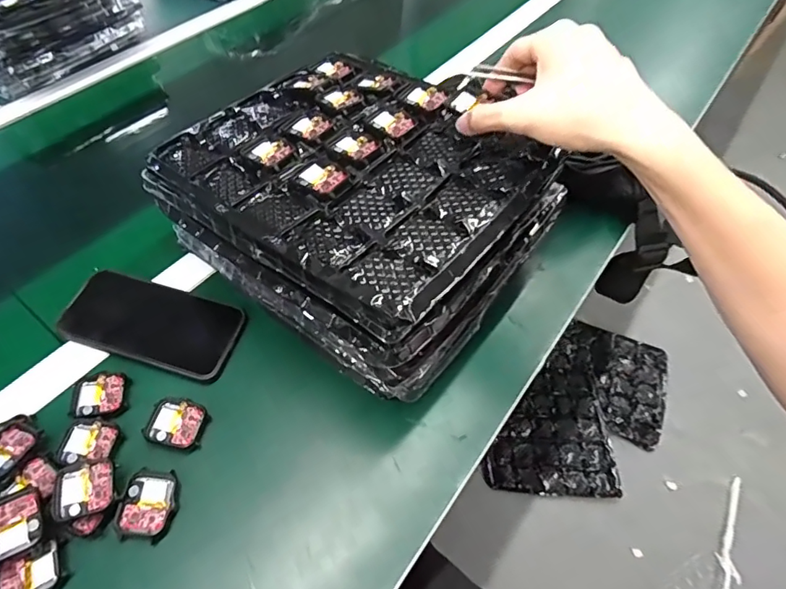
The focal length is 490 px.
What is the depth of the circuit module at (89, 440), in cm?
38.2
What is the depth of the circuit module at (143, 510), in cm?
35.5
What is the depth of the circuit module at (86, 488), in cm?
35.6
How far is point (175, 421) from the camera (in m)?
0.391
